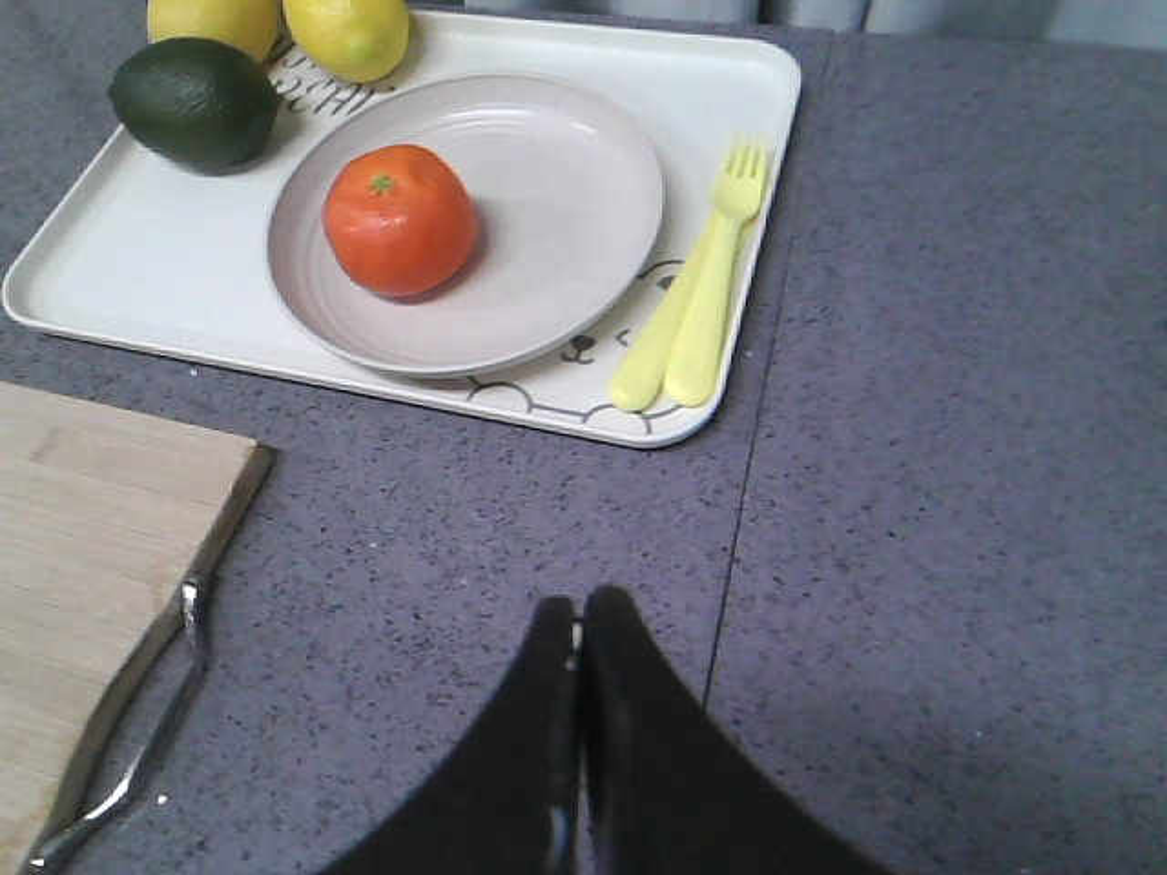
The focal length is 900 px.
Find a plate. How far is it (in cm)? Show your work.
Location: (560, 174)
Endpoints: (273, 274), (662, 177)
Apparent size = sqrt((662 - 273)^2 + (274 - 177)^2) = 401 px
Actual size: about 19.9 cm
Distance = focal length * actual size / apparent size = 900 * 19.9 / 401 = 44.7 cm
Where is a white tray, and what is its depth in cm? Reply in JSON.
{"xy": [148, 263], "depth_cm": 48.3}
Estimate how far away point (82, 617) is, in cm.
36.2
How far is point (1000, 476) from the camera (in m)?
0.374
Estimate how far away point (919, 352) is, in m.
0.410
